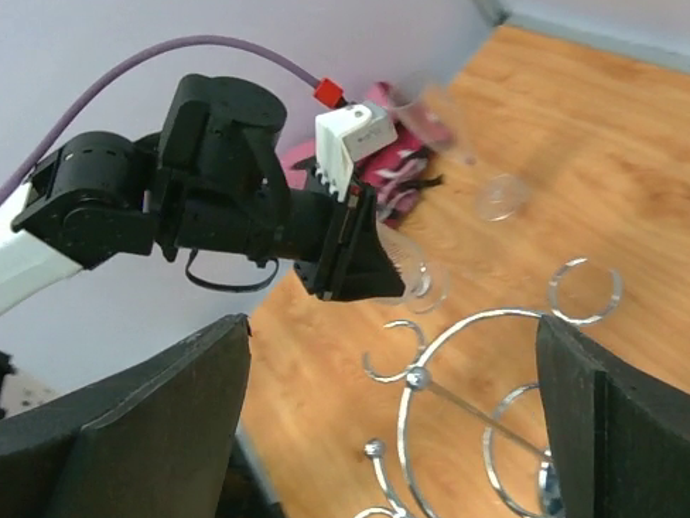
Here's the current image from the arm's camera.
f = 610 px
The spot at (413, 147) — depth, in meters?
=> 0.874 meters
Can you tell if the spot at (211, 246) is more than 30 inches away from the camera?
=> no
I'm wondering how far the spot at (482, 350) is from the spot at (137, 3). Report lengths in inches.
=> 23.1 inches
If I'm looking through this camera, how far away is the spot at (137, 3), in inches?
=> 30.1 inches
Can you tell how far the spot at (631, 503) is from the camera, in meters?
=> 0.081 meters
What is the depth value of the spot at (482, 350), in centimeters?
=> 66.8 centimeters
